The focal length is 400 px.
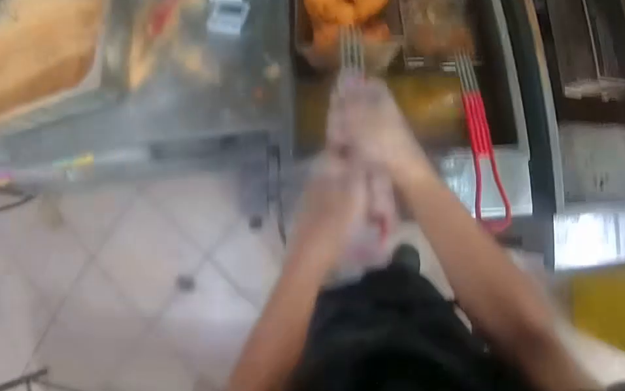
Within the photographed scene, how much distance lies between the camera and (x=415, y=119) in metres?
0.654

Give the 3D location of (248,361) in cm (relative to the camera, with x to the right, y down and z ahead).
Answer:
(-6.5, 16.3, 37.1)

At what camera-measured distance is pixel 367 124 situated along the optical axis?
15.64 inches

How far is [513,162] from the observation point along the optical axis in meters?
0.590

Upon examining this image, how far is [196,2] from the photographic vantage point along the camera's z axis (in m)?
0.706

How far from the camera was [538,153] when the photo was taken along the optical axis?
58.1 centimetres

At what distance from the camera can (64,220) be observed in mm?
1578

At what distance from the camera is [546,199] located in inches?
22.33

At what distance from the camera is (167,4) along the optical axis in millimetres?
716

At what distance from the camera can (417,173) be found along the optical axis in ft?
1.234
